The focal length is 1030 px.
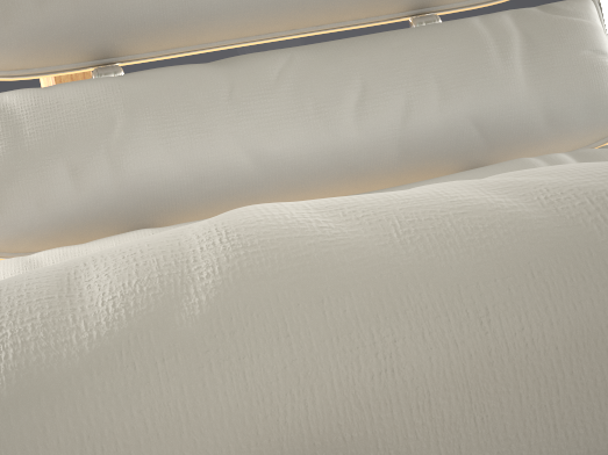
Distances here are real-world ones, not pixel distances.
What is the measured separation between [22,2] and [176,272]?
587 millimetres

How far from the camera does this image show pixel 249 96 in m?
0.78

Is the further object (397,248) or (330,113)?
(330,113)

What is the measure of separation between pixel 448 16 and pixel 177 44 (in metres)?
1.85

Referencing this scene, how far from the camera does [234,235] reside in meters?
0.28

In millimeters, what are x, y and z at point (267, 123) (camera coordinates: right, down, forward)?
(-27, -78, 781)

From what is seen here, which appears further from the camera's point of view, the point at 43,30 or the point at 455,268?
the point at 43,30

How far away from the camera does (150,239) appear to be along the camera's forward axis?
29 cm

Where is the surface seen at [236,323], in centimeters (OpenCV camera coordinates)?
(-2, 2, 26)

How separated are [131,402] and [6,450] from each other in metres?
0.03

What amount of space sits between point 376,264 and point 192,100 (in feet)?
1.71

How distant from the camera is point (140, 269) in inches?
10.7

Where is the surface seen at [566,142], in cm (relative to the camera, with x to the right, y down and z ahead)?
(22, -7, 86)

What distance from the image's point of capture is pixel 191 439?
9.8 inches

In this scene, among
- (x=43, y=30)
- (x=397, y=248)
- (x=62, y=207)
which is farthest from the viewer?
(x=43, y=30)

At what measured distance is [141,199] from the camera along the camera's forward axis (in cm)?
77

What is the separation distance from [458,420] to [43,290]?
11cm

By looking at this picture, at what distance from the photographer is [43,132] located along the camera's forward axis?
2.47 feet

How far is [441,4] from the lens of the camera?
36.2 inches

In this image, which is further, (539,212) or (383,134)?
(383,134)

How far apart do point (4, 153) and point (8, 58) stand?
0.38 ft

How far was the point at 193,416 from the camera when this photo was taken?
251mm

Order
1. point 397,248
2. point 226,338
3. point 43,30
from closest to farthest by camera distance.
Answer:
point 226,338 < point 397,248 < point 43,30
